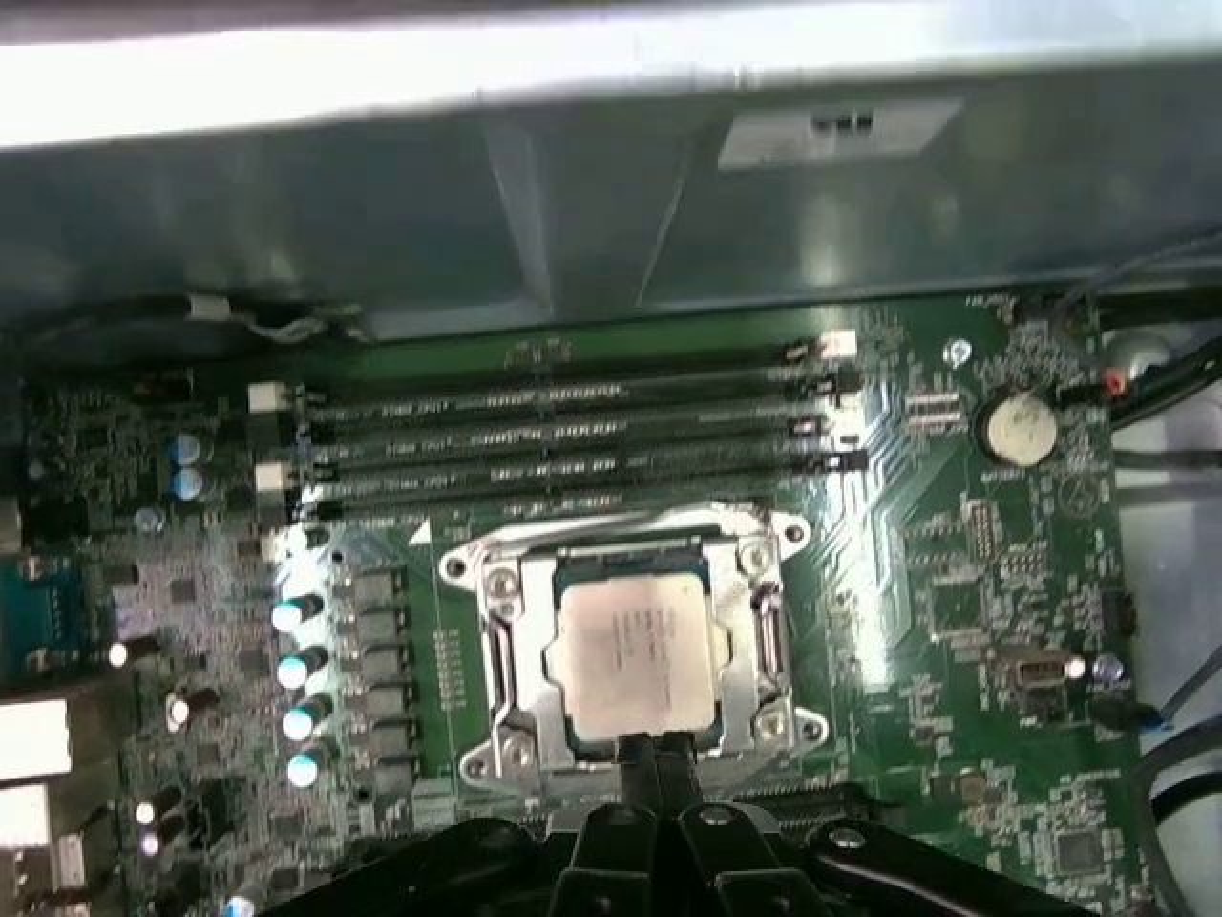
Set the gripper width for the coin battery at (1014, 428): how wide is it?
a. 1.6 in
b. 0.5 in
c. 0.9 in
c
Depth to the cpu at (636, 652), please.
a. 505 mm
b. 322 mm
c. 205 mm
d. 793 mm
c
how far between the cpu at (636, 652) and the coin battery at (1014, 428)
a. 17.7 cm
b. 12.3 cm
b
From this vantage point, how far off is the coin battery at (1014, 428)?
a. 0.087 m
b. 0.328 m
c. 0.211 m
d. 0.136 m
c
